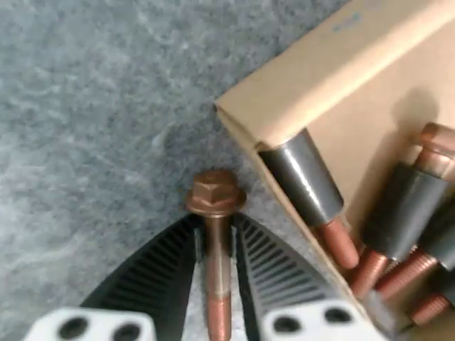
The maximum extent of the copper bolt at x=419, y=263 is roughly 2.6 centimetres.
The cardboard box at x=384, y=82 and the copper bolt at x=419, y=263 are 7.8 centimetres apart.
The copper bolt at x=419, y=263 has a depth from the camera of 13.4 centimetres.
